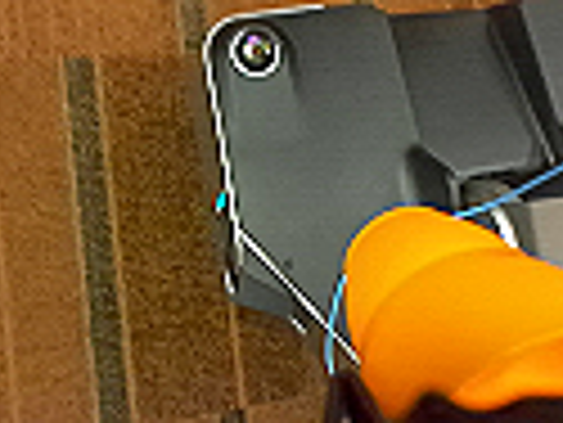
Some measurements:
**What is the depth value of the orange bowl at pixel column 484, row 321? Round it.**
Around 0.10 meters

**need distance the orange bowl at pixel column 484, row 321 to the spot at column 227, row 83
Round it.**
Around 0.40 meters

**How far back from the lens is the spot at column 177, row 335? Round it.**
Around 0.68 meters

